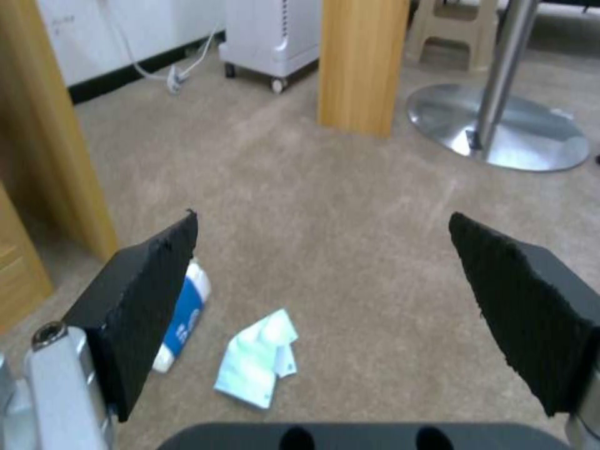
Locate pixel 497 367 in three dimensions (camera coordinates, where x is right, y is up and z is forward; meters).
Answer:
(0.297, -0.163, 0.448)

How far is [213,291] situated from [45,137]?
1.043 ft

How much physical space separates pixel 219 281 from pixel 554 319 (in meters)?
0.524

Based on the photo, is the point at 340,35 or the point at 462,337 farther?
the point at 340,35

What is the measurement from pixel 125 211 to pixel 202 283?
1.050 ft

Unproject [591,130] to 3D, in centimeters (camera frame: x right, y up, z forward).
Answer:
(98.0, 23.1, 100.2)

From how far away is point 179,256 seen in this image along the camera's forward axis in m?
0.107

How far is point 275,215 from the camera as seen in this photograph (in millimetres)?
677

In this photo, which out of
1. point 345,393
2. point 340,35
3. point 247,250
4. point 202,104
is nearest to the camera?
point 345,393

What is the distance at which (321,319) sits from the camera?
501 mm

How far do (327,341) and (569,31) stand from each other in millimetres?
2562

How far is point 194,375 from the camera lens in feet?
1.436

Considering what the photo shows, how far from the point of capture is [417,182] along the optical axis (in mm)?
770

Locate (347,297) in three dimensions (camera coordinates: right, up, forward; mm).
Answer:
(85, -98, 530)

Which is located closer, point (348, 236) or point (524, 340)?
point (524, 340)

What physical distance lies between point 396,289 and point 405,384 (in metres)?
0.140

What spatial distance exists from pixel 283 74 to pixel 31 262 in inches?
34.41

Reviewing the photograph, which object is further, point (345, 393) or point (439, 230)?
point (439, 230)

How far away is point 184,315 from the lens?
1.497 feet

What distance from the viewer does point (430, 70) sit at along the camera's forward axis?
4.521 feet

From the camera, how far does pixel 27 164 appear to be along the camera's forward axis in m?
0.556

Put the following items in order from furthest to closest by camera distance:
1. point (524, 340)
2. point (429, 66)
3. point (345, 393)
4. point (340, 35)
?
point (429, 66)
point (340, 35)
point (345, 393)
point (524, 340)

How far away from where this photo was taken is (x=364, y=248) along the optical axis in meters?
0.611
